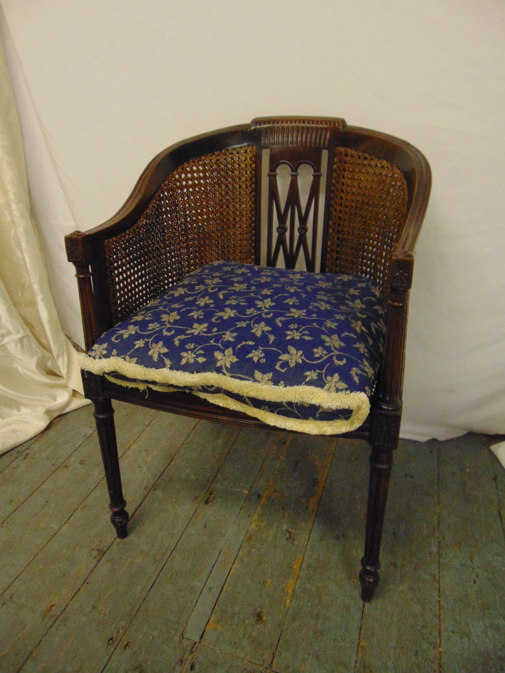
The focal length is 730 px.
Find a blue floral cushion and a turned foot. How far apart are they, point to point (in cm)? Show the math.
Blue floral cushion: pixel (258, 345), depth ≈ 118.4 cm
Turned foot: pixel (368, 581), depth ≈ 127.2 cm
Difference across the image ≈ 45.9 cm
Depth difference = 127.2 − 118.4 = 8.8 cm
Distance = √(difference across the image² + depth difference²) = √(45.9² + 8.8²) = 46.7 cm
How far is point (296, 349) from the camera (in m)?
1.167
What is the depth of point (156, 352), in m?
1.205
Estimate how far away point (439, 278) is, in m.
1.594
